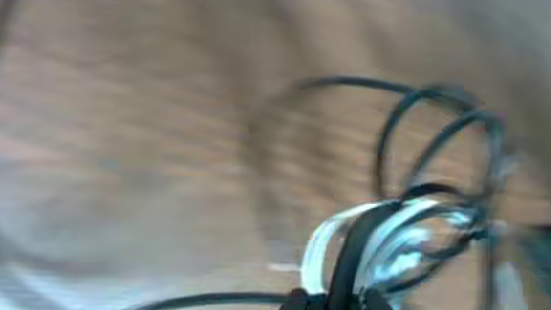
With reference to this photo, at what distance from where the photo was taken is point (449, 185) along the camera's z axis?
14.91 inches

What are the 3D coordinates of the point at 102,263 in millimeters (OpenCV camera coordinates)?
(-101, 65, 274)

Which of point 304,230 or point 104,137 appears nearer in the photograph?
point 104,137

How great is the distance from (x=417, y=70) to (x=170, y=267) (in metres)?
0.255

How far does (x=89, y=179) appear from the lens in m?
0.274

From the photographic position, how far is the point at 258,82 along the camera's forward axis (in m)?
0.317

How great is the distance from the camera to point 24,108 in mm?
265

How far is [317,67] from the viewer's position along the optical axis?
33.6 cm

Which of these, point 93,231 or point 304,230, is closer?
point 93,231

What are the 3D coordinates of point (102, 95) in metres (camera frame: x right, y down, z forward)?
(-0.102, -0.035, 0.280)

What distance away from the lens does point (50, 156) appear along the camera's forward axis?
0.877ft

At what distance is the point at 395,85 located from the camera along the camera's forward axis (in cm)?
36.3

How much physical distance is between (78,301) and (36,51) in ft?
0.476

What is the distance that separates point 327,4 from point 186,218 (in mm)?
193

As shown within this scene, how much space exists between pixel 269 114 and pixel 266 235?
0.283ft

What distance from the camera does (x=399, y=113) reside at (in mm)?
362

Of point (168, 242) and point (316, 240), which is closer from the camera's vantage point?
point (168, 242)
